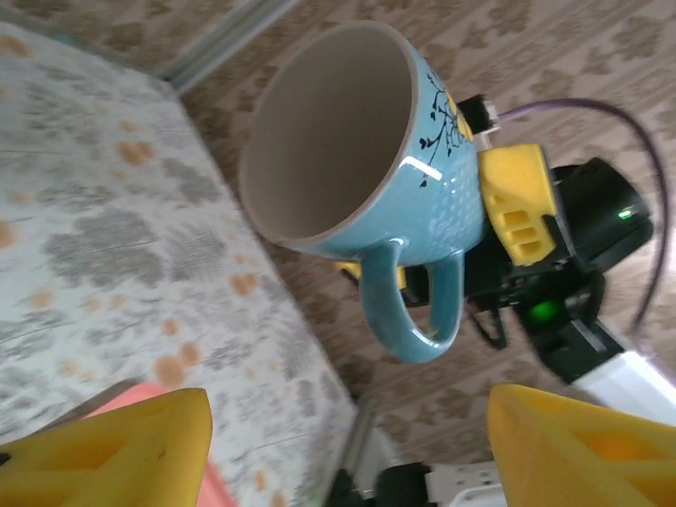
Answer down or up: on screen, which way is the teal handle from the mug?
down
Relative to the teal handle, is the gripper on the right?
no
